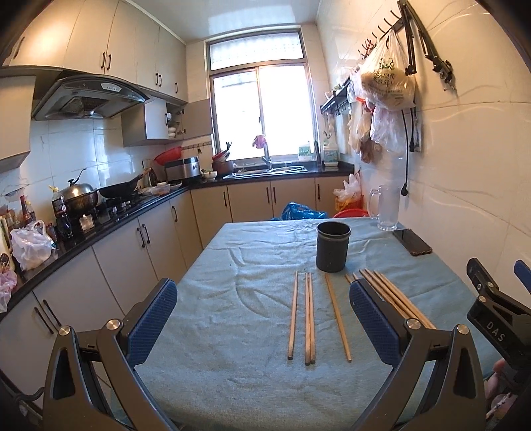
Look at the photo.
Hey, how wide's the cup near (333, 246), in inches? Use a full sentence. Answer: The physical width of the cup near (333, 246) comes out to 2.9 inches.
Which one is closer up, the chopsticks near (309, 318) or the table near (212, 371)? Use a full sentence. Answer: Depth-wise, of the chopsticks near (309, 318) and the table near (212, 371), the nearer is the table.
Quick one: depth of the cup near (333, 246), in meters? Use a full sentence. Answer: The distance between the lens and the cup near (333, 246) is 0.431 meters.
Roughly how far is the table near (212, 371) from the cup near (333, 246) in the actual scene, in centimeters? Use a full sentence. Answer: The cup near (333, 246) lies at a distance from the table near (212, 371) of about 34.4 centimeters.
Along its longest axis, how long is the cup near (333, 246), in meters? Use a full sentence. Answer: The real-world length of the cup near (333, 246) comes to approximately 0.128 meters.
